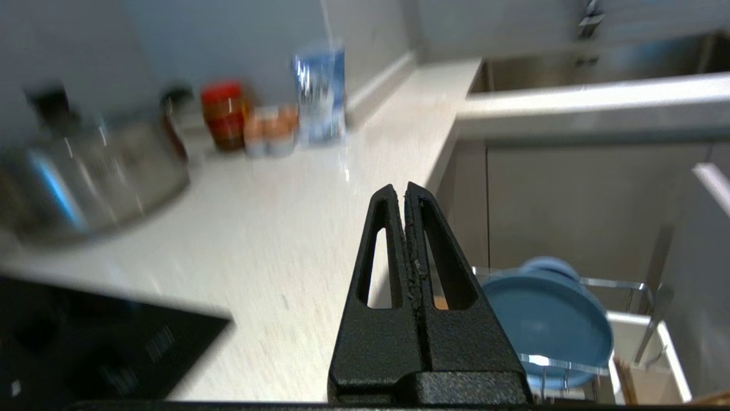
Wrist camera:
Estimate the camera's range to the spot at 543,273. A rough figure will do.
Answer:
about 51 centimetres
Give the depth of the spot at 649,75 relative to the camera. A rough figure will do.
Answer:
about 92 centimetres
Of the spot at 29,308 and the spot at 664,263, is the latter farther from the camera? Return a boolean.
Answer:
true
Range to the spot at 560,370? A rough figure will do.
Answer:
about 52 centimetres
